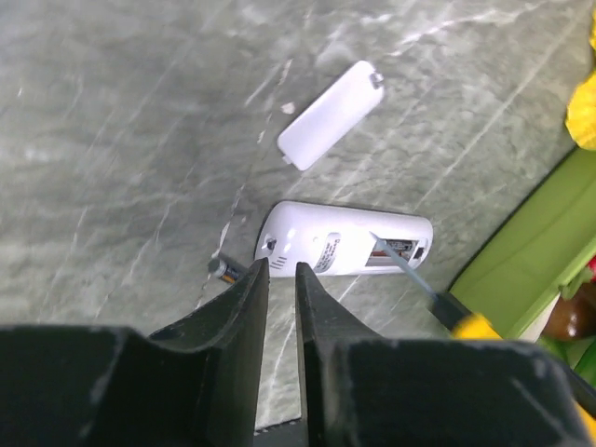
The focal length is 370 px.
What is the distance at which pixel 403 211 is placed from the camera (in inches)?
10.52

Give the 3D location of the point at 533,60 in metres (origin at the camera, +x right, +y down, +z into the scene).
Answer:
(0.169, -0.119, 0.258)

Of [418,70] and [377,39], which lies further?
[418,70]

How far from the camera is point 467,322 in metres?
0.16

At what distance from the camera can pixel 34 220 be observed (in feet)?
0.46

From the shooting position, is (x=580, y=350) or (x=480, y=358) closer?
(x=480, y=358)

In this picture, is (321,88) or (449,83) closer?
(321,88)

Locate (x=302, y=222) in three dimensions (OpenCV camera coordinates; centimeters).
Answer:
(0.3, -0.2, 19.5)

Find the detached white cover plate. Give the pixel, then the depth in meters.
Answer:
(331, 115), 0.185 meters

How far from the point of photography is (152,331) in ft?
0.65

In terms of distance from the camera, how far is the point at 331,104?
7.12 inches

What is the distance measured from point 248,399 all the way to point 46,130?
11.7 centimetres

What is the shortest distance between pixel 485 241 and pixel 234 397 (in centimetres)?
35.9

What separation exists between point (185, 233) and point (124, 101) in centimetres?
6.7

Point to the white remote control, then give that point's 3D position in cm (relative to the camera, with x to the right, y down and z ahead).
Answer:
[326,244], at (1.7, 1.1, 20.8)

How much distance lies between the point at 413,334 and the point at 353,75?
29.7 centimetres

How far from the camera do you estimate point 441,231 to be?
30.9 cm

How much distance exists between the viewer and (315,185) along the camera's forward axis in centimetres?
20.9

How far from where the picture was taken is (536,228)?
0.33 m
